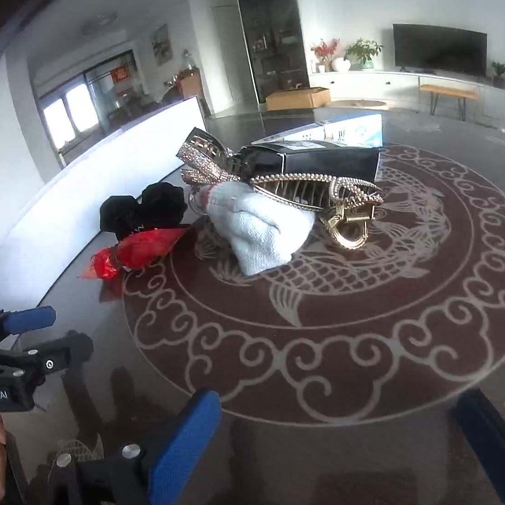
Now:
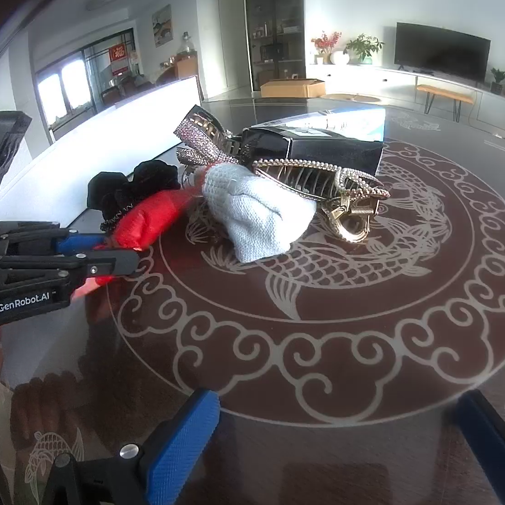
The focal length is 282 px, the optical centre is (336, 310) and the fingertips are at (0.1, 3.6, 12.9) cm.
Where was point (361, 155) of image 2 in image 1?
[357, 163]
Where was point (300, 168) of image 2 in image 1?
[296, 181]
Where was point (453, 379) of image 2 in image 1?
[451, 377]
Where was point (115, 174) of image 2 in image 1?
[125, 197]
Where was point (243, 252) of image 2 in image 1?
[247, 266]
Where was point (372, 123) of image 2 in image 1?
[369, 129]
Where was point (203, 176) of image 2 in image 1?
[207, 195]
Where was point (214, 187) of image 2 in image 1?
[217, 206]
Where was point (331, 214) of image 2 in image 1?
[328, 224]
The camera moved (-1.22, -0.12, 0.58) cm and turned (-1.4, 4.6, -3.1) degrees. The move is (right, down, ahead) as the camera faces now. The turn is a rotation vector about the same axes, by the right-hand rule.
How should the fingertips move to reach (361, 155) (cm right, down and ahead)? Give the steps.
In image 1: (357, 163)
Lens distortion: noticeable, but triangulation still works here
Without the rotation = (357, 163) rotated by (1.4, -4.6, 3.1) degrees = (343, 155)
Shift in x = 343 − 361 = -18 px
Pixels from centre = 343 − 336 = 7 px
Depth = (focal length × move right − pixels from centre × move ahead) / shift = (282 × (-1.22) − 7 × 0.58) / (-18) = (-344.04 − 4.06) / (-18) = -348.1 / (-18) = 19.3 cm
Right of the camera ≈ 1.9 cm
Down from the camera ≈ -11.9 cm
Offset = (right, down, depth) − fingertips = (1.9, -11.9, 19.3) − (0.1, 3.6, 12.9) = (1.8, -15.5, 6.4) cm
Would closing now pinch that exact spot? no
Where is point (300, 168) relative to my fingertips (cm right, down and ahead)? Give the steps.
In image 1: (296, 181)
Lens distortion: noticeable, but triangulation still works here
Without the rotation = (296, 181) rotated by (1.4, -4.6, 3.1) degrees = (279, 168)
Shift in x = 279 − 300 = -21 px
Pixels from centre = 279 − 336 = -57 px
Depth = (focal length × move right − pixels from centre × move ahead) / shift = (282 × (-1.22) − (-57) × 0.58) / (-21) = (-344.04 − (-33.06)) / (-21) = -310.98 / (-21) = 14.8 cm
Right of the camera ≈ -2.1 cm
Down from the camera ≈ -8.3 cm
Offset = (right, down, depth) − fingertips = (-2.1, -8.3, 14.8) − (0.1, 3.6, 12.9) = (-2.2, -11.9, 1.9) cm
Would closing now pinch that exact spot? no
